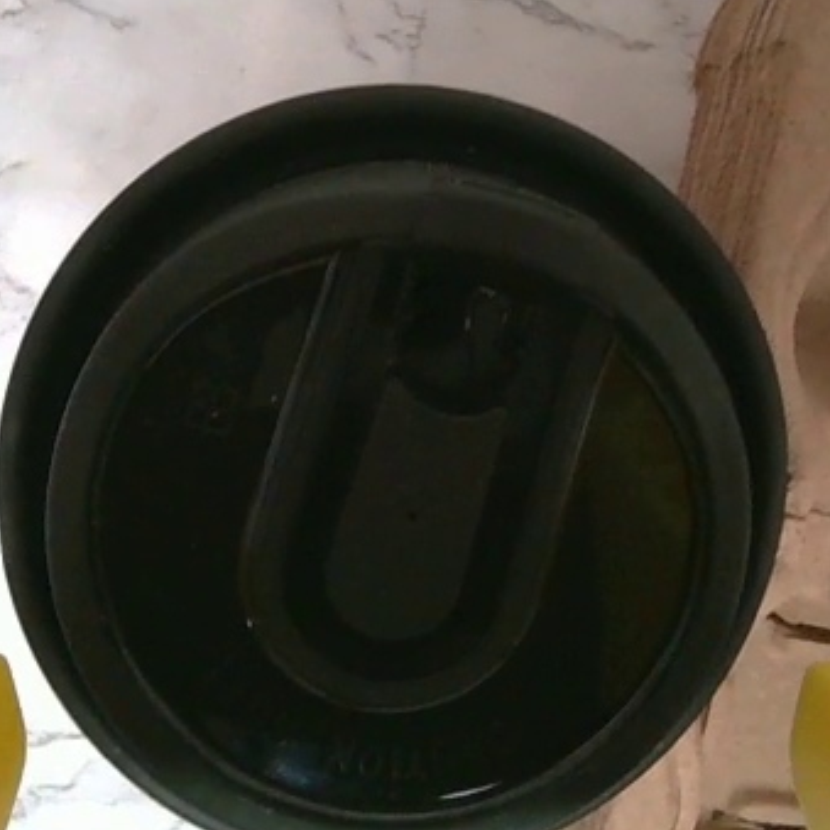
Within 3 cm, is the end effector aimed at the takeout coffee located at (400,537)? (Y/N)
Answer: Y
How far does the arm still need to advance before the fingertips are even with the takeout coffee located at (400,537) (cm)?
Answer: 1.0
